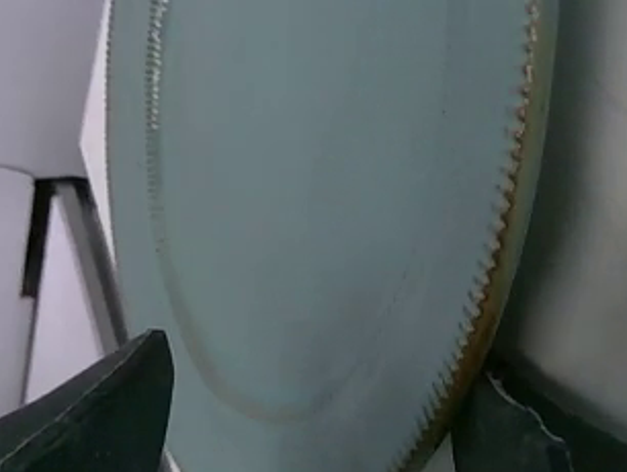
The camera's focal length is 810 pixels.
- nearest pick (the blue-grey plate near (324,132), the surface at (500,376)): surface at (500,376)
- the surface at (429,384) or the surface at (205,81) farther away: surface at (205,81)
